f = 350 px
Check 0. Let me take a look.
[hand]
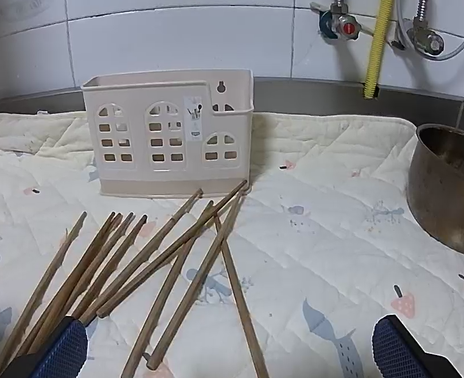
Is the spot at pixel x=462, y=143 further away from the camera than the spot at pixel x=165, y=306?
yep

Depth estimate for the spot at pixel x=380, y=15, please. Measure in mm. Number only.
441

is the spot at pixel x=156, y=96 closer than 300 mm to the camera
nope

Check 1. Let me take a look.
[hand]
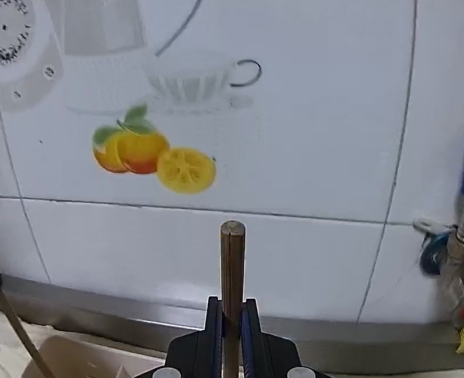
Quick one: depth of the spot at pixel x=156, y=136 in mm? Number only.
255

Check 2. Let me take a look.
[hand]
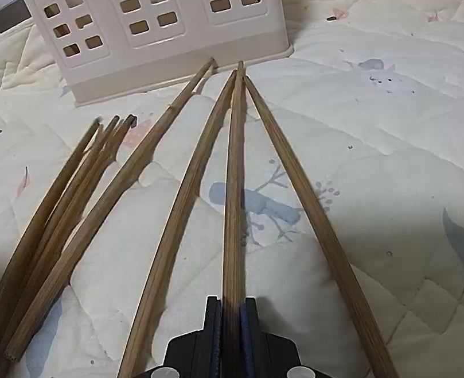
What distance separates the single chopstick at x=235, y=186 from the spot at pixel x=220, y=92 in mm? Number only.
99

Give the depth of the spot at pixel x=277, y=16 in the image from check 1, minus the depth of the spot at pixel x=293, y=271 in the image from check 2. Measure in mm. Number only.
72

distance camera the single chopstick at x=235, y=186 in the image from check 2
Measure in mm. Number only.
166

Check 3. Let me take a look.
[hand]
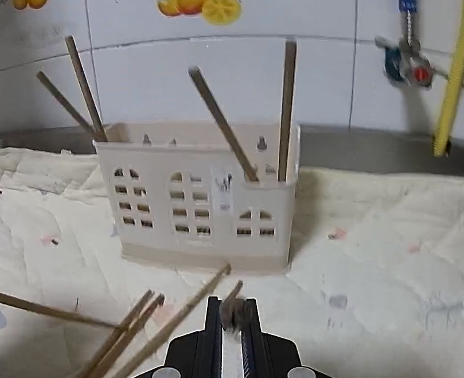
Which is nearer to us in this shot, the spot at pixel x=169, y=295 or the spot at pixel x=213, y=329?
spot at pixel x=213, y=329

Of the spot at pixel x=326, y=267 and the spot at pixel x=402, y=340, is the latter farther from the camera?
nope

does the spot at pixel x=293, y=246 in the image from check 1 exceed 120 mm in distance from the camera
yep

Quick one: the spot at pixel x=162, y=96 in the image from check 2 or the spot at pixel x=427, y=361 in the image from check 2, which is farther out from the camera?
spot at pixel x=162, y=96 in the image from check 2

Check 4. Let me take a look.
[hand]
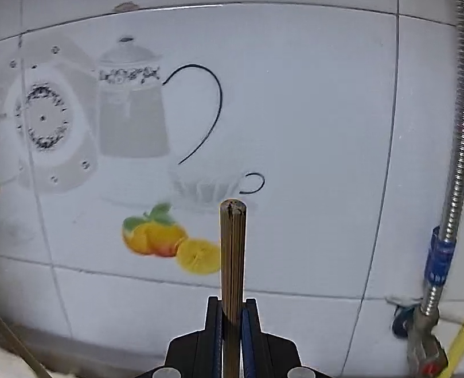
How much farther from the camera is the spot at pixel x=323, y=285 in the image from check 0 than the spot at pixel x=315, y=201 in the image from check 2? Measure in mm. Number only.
151

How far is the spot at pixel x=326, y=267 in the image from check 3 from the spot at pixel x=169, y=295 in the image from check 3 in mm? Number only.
169

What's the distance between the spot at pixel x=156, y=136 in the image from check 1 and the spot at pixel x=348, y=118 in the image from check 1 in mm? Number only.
137

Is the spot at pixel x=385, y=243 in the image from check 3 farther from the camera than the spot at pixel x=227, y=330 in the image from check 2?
yep

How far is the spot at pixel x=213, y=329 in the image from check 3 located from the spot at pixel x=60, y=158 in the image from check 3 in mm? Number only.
431

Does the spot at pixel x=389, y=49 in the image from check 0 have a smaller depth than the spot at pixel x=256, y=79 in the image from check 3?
nope

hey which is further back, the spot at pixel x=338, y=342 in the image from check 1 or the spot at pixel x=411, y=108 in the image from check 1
spot at pixel x=338, y=342 in the image from check 1

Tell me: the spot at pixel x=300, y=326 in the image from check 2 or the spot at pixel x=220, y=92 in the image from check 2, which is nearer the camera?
spot at pixel x=300, y=326 in the image from check 2

